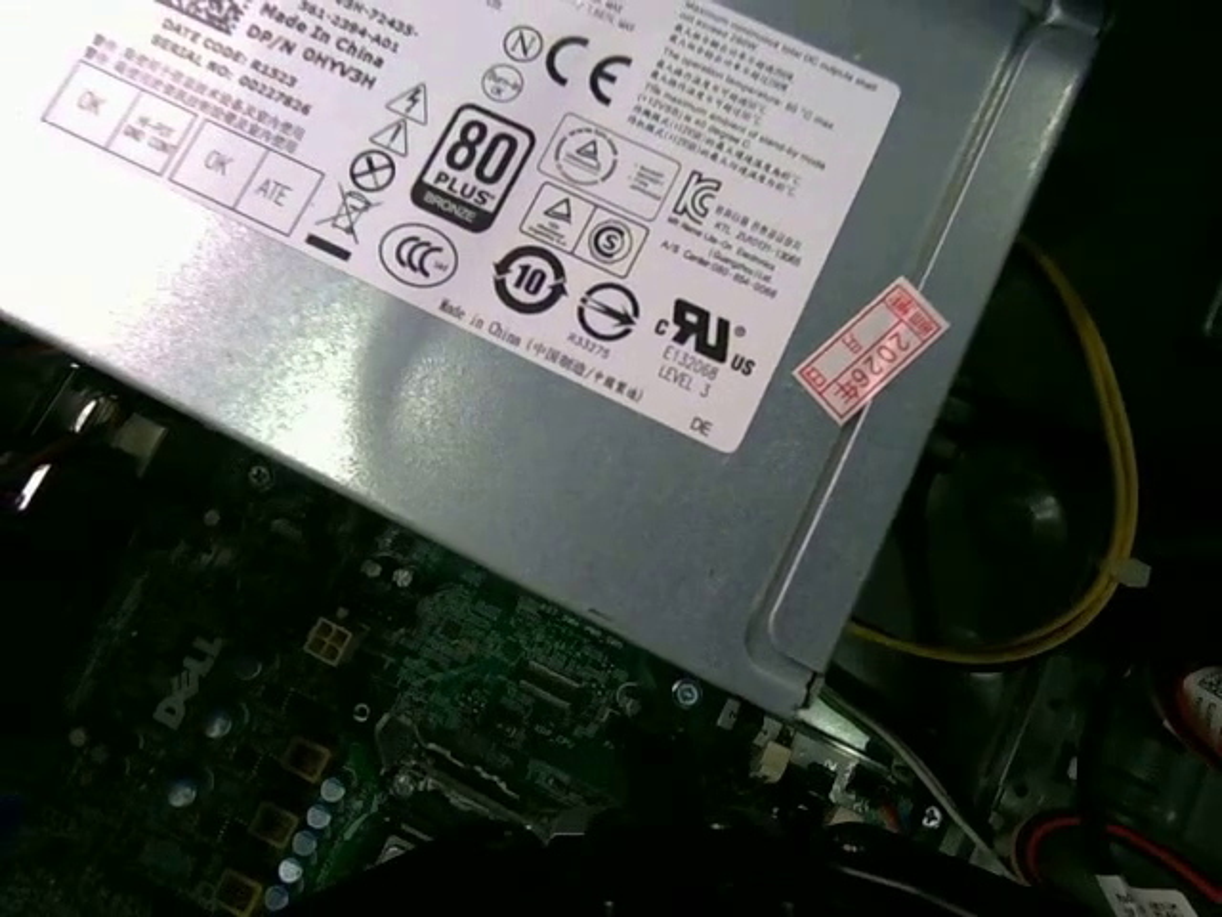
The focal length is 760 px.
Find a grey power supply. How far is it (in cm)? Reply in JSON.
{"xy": [503, 262], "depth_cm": 7.4}
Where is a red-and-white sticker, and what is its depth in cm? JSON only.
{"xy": [898, 325], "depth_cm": 7.4}
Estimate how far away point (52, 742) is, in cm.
20.1
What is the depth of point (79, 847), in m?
0.20
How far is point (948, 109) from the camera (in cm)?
7.7
